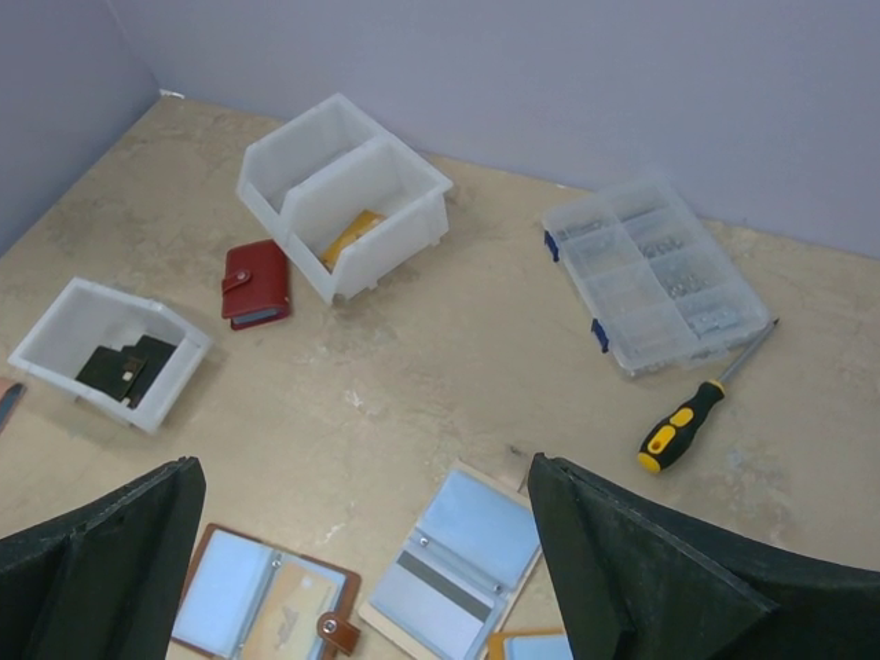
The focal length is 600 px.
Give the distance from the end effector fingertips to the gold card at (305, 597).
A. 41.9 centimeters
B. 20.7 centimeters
A.
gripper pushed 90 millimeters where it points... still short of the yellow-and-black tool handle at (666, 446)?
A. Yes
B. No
A.
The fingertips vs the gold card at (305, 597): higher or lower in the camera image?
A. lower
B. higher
B.
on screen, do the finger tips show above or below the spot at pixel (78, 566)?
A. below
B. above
B.
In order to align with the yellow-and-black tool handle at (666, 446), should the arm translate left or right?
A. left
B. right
B.
